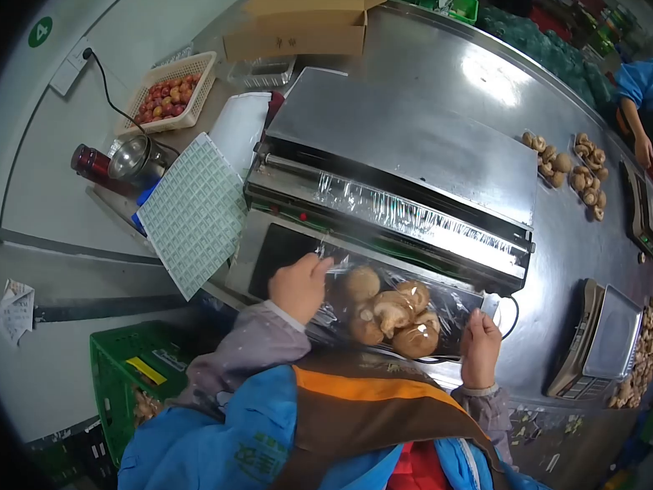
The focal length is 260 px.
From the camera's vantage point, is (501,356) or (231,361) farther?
(501,356)

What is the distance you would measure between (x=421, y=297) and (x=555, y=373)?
52.4 cm

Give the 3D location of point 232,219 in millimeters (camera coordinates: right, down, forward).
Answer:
(-201, -52, 516)

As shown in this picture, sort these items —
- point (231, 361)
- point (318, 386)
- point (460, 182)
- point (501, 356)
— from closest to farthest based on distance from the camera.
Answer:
point (318, 386), point (231, 361), point (460, 182), point (501, 356)

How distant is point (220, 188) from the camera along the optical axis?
51.7 cm

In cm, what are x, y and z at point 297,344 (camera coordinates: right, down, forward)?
(-3.8, 12.1, 29.7)

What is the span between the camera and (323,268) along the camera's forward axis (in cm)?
36.0

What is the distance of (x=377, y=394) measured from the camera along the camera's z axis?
228 millimetres

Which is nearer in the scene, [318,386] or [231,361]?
[318,386]

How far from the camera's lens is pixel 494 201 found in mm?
351

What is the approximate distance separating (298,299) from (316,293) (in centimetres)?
2.8

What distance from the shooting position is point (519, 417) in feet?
3.488

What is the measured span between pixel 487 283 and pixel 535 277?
26.1 cm

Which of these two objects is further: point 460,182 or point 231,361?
point 460,182

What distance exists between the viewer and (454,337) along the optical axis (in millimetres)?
357

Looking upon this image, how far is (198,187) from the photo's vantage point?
51.7cm

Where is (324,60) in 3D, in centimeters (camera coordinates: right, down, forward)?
(-2.2, -53.1, 60.0)

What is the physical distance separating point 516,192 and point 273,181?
414mm

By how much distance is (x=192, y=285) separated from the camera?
0.504 m

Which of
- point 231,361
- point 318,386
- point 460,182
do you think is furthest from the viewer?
point 460,182

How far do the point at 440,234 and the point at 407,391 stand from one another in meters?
0.229

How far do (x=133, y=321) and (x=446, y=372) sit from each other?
0.914 meters

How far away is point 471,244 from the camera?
35.4cm
